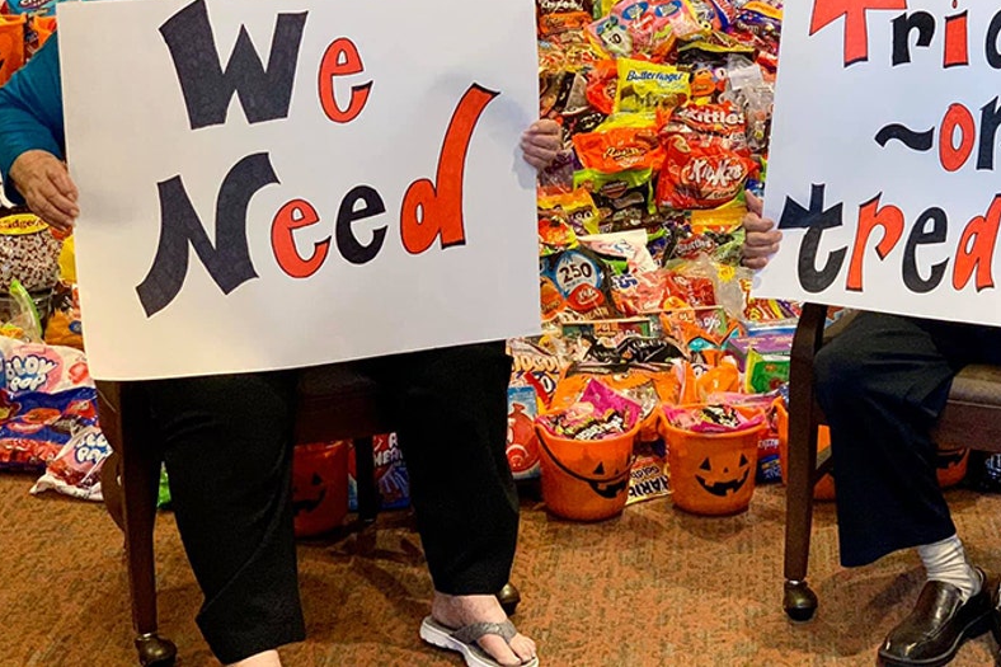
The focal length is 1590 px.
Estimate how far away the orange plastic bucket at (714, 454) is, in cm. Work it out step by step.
Edge pixels: (724, 403), (724, 517)
Actual size ≈ 17.4 cm
Size in the image = 517 - 403 = 114 px
Depth = focal length · actual size / size in the image = 1590 · 17.4 / 114 = 242.7 cm
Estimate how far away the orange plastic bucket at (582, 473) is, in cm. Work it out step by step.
Edge pixels: (535, 430), (640, 430)
Actual size ≈ 15.9 cm
Size in the image = 640 - 535 = 105 px
Depth = focal length · actual size / size in the image = 1590 · 15.9 / 105 = 240.8 cm
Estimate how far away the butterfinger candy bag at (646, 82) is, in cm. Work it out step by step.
Edge pixels: (616, 85), (690, 85)
Actual size ≈ 15.3 cm
Size in the image = 690 - 616 = 74 px
Depth = focal length · actual size / size in the image = 1590 · 15.3 / 74 = 328.7 cm
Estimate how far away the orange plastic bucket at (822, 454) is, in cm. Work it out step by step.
Edge pixels: (776, 398), (832, 501)
Actual size ≈ 18.6 cm
Size in the image = √((832 - 776)² + (501 - 398)²) = 117 px
Depth = focal length · actual size / size in the image = 1590 · 18.6 / 117 = 252.8 cm
